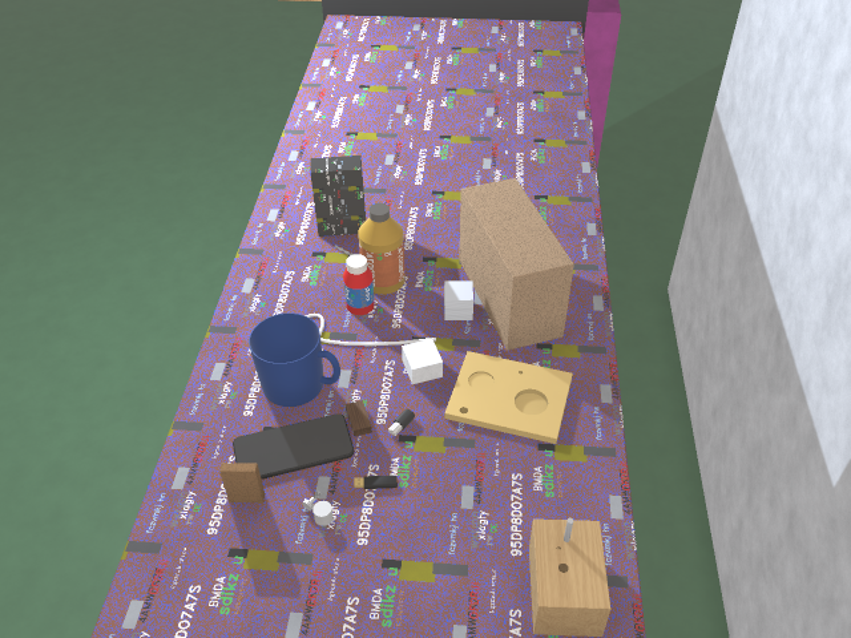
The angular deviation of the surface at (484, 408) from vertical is 90 deg.
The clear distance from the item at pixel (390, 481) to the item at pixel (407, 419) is 6.2 cm.
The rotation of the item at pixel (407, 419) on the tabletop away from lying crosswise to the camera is 53 deg.
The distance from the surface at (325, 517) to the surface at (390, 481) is 9.5 cm.
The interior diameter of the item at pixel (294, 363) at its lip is 9.1 cm.
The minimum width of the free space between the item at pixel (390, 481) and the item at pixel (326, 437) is 3.5 cm.
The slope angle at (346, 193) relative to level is 90 deg.
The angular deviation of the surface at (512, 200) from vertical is 90 deg.
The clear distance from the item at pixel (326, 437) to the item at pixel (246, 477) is 1.5 cm.
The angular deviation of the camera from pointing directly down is 45 deg.
